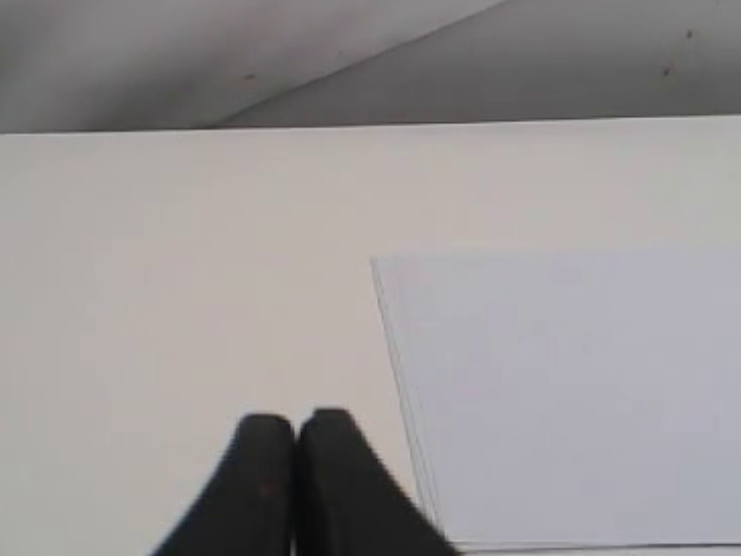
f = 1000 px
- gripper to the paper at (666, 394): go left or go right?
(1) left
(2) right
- 2
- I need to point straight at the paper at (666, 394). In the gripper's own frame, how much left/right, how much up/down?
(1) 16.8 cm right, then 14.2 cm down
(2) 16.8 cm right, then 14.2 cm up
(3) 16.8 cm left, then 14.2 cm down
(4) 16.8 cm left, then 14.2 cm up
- 1
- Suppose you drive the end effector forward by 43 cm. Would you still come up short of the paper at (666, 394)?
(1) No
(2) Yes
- 1
